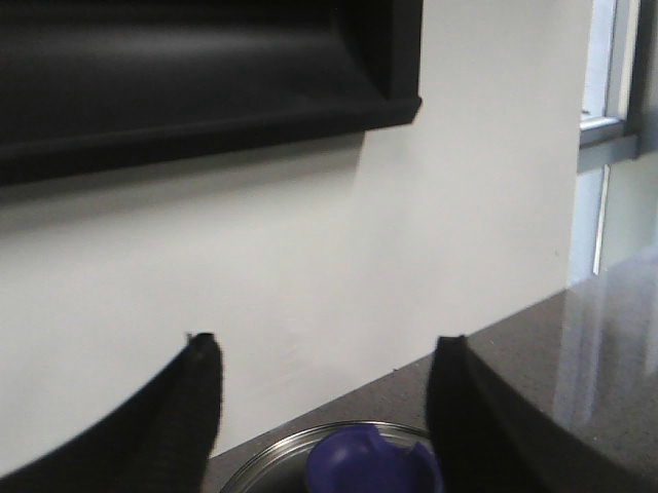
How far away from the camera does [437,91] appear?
21.09 inches

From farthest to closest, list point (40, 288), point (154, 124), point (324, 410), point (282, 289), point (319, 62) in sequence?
point (324, 410)
point (282, 289)
point (319, 62)
point (40, 288)
point (154, 124)

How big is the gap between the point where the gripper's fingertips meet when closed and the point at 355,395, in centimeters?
48.9

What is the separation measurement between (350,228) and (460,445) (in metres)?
0.43

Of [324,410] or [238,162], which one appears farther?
[324,410]

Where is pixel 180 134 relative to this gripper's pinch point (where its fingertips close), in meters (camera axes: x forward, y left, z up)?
(0.212, 0.096, 0.093)

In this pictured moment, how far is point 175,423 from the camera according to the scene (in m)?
0.08

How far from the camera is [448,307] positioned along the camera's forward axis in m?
0.64

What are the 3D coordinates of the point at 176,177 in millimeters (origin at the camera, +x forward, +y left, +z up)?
(406, 123, 39)

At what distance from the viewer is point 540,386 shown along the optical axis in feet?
1.92

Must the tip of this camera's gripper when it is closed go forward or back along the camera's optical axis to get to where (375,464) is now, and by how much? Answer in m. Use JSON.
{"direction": "forward", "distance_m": 0.131}

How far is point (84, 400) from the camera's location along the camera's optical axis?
0.41 meters

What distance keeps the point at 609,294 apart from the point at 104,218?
71.8cm

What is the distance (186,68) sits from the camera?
1.156 feet

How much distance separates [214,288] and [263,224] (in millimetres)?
71

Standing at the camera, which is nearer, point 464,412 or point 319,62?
point 464,412

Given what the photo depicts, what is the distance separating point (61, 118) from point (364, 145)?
0.914ft

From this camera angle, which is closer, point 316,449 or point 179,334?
point 316,449

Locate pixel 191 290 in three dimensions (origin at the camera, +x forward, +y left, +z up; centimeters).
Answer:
(43.9, 11.9, -5.5)

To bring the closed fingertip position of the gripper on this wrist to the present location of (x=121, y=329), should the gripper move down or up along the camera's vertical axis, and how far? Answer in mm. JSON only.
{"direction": "down", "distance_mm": 51}

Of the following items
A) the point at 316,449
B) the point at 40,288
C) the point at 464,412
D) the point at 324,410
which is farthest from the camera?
the point at 324,410

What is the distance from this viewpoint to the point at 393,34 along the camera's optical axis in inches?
15.90

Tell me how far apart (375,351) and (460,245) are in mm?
165

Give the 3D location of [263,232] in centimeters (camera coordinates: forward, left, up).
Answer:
(46.3, 6.0, -0.6)

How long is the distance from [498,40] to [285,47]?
0.931 feet

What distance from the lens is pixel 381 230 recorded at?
1.784 ft

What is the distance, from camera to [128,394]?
433mm
